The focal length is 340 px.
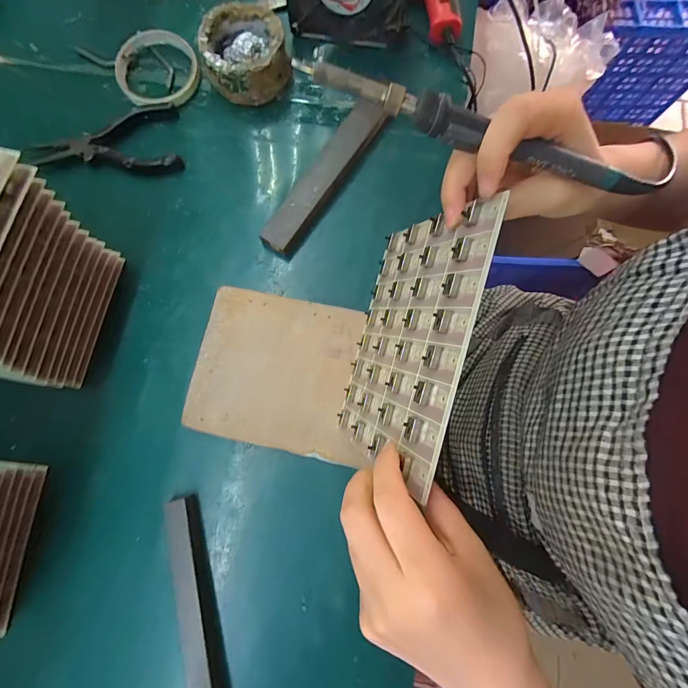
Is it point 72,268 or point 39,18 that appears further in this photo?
point 39,18

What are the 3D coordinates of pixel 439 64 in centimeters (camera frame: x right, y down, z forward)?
(10.4, -30.6, 37.6)

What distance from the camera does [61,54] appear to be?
37.3cm

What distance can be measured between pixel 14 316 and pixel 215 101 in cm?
28.4

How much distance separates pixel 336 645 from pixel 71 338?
0.326 metres

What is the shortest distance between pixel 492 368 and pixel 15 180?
42.5 cm

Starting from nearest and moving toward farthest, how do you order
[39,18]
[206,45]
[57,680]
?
[57,680]
[206,45]
[39,18]

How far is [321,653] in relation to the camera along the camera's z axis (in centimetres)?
26.3

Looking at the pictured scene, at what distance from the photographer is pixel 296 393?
296mm

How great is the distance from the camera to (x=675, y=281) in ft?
0.594

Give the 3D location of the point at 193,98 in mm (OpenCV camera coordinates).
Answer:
(-160, -260, 364)

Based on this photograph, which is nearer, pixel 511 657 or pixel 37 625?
pixel 511 657

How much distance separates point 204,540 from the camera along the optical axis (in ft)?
0.941

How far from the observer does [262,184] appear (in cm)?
34.9

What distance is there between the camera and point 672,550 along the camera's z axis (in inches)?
5.27

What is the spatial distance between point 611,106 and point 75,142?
4.098 ft

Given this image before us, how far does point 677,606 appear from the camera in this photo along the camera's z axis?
13.2 cm

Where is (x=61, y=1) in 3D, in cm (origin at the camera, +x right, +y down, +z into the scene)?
(-31.3, -38.0, 38.2)

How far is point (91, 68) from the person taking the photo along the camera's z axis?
1.218 ft

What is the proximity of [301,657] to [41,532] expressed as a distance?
24.2 cm

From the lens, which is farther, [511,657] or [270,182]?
[270,182]

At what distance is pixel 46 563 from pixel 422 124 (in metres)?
0.435

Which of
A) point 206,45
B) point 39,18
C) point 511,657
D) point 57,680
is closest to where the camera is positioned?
point 511,657
